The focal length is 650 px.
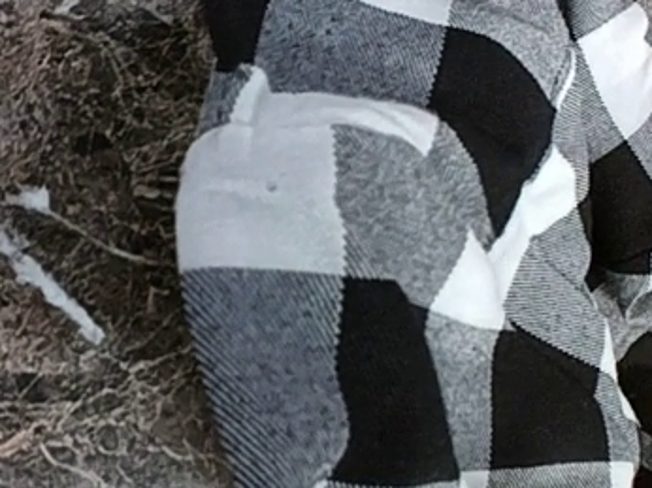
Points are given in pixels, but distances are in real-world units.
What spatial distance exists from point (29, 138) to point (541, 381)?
148 mm

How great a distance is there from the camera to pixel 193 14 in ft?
0.571

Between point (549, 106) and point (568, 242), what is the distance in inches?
1.62

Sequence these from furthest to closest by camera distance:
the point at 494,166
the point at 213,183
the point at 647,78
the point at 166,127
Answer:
the point at 647,78 > the point at 166,127 > the point at 494,166 > the point at 213,183

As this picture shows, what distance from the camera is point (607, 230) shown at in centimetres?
21.0

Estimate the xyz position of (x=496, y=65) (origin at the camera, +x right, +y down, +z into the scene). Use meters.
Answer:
(0.041, -0.042, 0.148)

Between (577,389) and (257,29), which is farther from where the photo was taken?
(577,389)

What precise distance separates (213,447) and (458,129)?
0.110 meters

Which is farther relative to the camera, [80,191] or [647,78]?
[647,78]

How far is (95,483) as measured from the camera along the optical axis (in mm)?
163

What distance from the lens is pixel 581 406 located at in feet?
0.534

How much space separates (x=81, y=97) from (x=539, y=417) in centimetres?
14.7

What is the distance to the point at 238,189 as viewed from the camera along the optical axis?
119mm

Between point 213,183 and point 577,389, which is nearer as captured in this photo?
point 213,183

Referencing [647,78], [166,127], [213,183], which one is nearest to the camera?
[213,183]

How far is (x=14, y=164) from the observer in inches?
6.04

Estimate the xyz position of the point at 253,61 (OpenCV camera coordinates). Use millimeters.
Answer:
(-15, -40, 136)

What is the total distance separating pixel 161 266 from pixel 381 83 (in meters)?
0.078

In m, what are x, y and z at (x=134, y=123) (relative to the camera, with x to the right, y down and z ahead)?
(-0.052, -0.033, 0.168)

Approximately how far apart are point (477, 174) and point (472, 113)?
1.4 cm

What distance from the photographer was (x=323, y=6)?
14.0cm

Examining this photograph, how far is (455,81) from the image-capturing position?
143mm

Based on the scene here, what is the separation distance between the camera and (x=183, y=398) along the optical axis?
174mm
